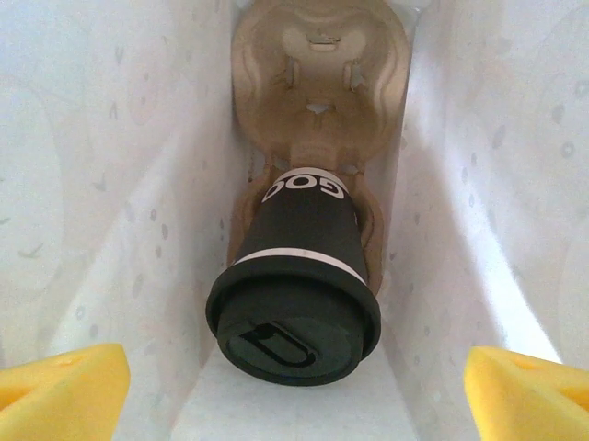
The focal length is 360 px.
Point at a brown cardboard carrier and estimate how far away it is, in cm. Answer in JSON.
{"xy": [319, 68], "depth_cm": 24.4}
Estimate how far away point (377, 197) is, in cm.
25.5
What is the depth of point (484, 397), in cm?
8.4
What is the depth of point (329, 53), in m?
0.23
